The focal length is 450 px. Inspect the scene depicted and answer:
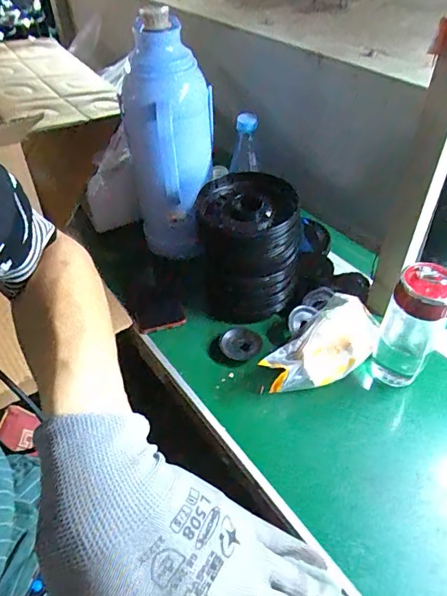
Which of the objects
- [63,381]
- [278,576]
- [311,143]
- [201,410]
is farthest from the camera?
[311,143]

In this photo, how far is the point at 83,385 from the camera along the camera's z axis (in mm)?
252

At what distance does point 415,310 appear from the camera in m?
0.520

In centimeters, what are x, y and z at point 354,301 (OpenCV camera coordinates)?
(19.3, 0.6, 66.5)

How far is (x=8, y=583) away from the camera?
339 mm

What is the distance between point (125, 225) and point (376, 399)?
54.8 cm

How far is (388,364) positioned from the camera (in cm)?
61.9

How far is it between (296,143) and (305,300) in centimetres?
42.9

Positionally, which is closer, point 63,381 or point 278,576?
point 278,576

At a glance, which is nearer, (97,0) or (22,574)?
(22,574)

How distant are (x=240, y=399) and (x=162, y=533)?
0.407 m

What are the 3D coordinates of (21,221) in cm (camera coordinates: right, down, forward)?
(-13.7, -5.2, 30.6)

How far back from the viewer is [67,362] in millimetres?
259

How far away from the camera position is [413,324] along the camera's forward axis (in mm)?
558

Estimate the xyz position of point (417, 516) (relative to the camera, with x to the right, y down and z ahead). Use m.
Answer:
(0.216, 0.243, 0.501)

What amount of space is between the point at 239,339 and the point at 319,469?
20.9 centimetres

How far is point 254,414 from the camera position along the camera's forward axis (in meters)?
0.596

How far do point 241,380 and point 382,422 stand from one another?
19.2cm

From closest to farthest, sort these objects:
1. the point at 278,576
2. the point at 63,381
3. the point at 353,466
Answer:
the point at 278,576
the point at 63,381
the point at 353,466

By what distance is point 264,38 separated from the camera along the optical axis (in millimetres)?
743

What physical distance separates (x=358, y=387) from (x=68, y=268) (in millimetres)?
447

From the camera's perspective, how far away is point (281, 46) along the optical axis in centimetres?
69.7

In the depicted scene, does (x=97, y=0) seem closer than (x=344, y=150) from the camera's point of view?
No
